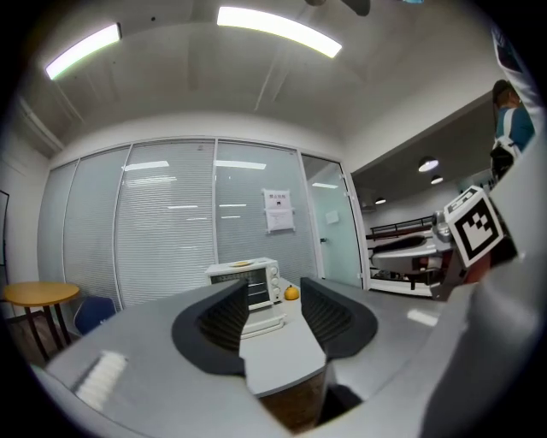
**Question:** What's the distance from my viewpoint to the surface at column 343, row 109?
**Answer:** Roughly 1.99m

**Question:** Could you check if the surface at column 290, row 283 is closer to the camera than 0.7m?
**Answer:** No

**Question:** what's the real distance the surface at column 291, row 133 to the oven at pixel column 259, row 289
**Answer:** Roughly 1.98m

